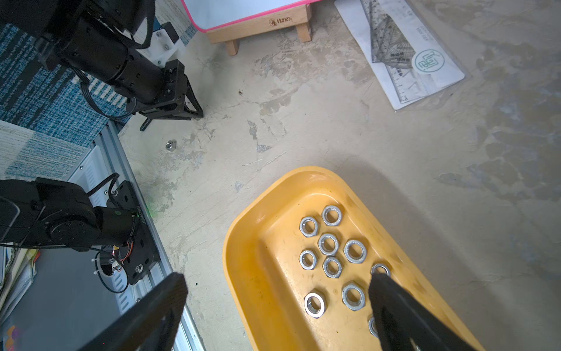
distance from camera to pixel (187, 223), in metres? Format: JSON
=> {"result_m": 0.351}
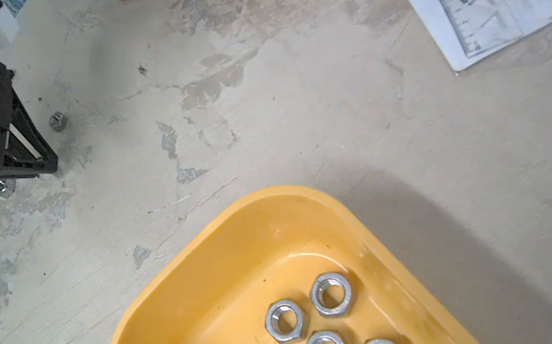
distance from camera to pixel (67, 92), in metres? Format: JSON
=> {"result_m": 0.438}
